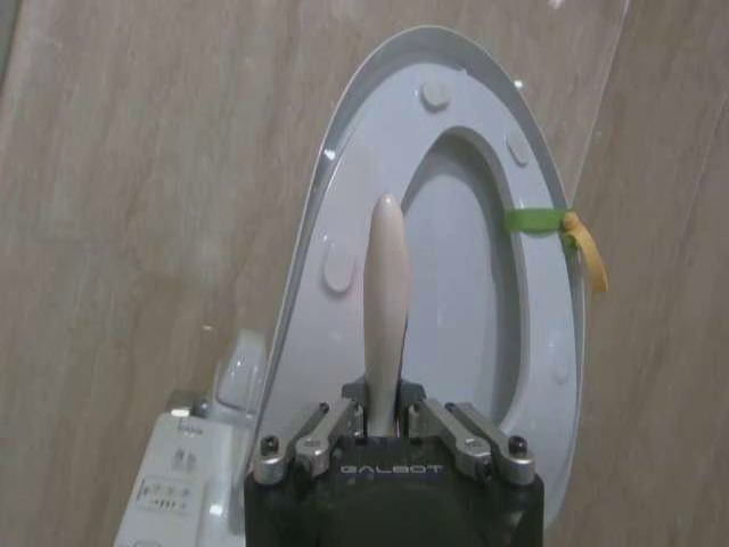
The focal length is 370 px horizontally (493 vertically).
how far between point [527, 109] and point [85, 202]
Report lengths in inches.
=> 27.7
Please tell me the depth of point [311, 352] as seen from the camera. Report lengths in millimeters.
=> 358
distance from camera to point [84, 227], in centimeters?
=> 59.7
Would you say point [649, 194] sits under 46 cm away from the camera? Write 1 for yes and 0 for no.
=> 0
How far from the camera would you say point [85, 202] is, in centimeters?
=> 59.6
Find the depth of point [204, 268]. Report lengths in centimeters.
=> 65.5
